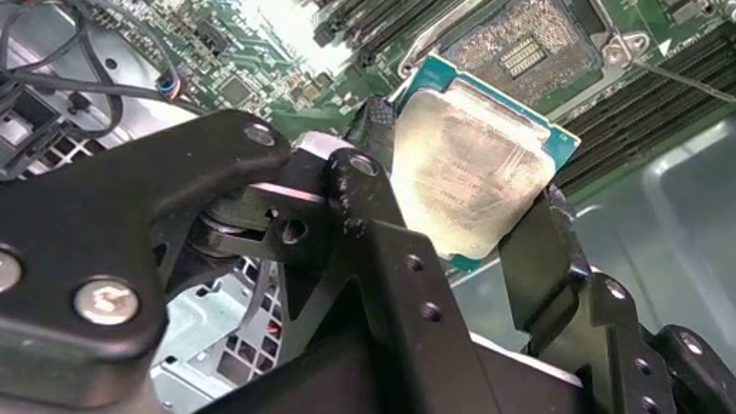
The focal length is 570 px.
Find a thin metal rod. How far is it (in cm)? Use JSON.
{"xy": [696, 83], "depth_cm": 27.0}
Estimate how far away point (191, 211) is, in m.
0.086
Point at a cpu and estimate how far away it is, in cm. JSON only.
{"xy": [481, 159], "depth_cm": 14.2}
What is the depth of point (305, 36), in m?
0.264
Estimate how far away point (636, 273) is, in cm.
26.0
